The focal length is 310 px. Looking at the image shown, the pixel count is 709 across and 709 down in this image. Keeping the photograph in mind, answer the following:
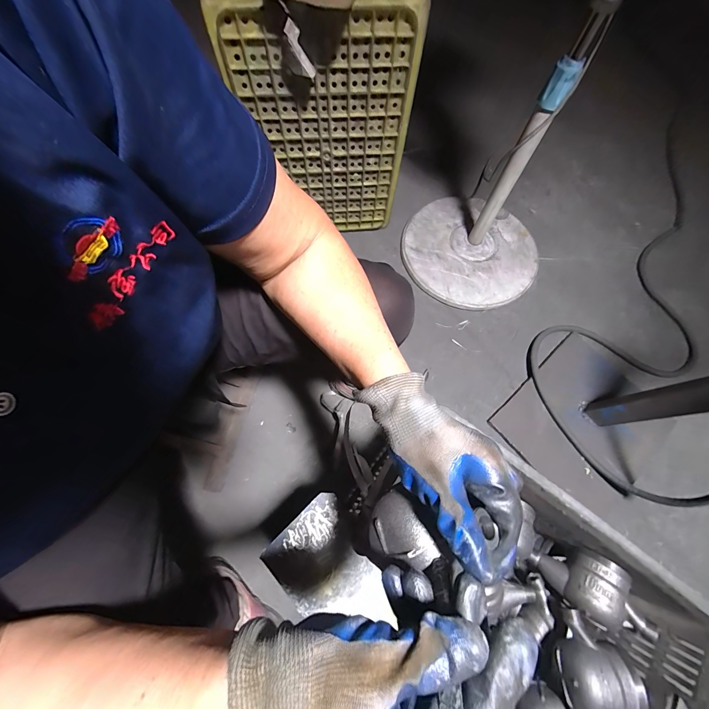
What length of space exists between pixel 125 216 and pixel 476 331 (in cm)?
78.8

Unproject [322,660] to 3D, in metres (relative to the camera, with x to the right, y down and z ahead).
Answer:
(-0.017, 0.159, 0.160)

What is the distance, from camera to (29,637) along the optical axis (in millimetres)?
205

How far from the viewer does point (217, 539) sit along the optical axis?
63.7cm

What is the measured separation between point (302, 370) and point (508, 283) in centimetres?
59.3

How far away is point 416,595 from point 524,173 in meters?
1.186

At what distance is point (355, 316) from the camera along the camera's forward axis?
0.270 meters

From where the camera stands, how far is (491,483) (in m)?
0.206

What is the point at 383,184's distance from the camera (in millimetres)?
771

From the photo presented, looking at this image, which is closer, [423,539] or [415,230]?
[423,539]

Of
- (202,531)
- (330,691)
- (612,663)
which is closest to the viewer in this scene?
(330,691)

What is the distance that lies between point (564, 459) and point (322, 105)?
0.896 metres

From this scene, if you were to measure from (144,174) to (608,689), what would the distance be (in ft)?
2.332

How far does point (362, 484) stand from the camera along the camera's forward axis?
40.8cm

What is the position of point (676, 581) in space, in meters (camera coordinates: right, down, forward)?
(0.412, 0.291, 0.394)

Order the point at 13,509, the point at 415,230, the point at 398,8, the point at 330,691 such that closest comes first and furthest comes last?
the point at 330,691
the point at 13,509
the point at 398,8
the point at 415,230

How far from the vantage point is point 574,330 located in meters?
0.805

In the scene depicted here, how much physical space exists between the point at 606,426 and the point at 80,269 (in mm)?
924

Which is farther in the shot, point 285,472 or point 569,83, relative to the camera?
point 285,472

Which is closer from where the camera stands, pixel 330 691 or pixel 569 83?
pixel 330 691

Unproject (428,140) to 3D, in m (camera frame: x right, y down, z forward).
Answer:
(0.270, -0.785, 1.128)

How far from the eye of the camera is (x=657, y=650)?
0.433 m

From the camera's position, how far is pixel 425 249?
2.844ft
